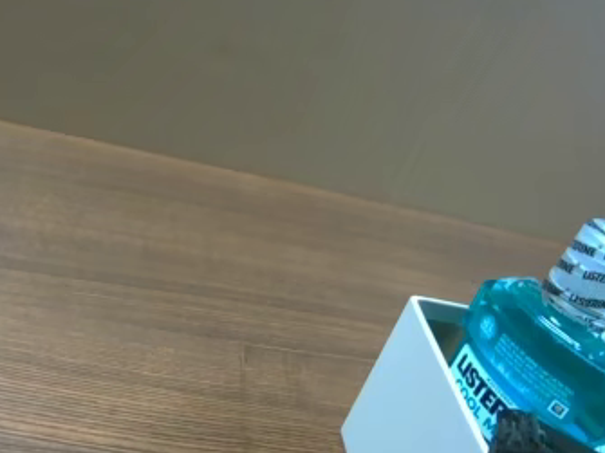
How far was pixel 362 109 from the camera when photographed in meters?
0.610

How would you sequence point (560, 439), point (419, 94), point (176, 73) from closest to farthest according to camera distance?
point (560, 439), point (176, 73), point (419, 94)

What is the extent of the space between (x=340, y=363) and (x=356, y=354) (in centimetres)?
1.9

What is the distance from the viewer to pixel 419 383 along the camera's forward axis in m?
0.272

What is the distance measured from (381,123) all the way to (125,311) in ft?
1.163

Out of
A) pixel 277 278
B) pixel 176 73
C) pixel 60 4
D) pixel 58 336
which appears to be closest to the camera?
pixel 58 336

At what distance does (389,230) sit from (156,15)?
12.18 inches

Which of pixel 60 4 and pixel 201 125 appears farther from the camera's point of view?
pixel 201 125

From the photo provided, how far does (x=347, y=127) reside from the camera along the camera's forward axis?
24.35 inches

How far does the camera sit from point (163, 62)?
55.3 cm

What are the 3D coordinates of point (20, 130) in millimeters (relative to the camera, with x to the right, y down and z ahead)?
(-280, -96, 550)

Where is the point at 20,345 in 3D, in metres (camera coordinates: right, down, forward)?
(-0.162, 0.069, 0.318)

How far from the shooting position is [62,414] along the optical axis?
0.289 metres

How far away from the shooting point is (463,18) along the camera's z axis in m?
0.576

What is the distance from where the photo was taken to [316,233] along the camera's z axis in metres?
0.557

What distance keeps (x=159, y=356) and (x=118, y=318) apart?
0.134ft

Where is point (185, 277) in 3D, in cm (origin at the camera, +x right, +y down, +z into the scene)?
(-8.8, 3.8, 43.1)

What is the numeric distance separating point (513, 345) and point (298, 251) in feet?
0.910

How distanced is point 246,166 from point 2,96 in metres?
0.258

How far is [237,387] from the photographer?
0.350 m

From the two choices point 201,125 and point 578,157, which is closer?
point 201,125

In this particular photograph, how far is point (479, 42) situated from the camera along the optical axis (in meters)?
0.592

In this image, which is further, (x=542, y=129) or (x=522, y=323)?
(x=542, y=129)
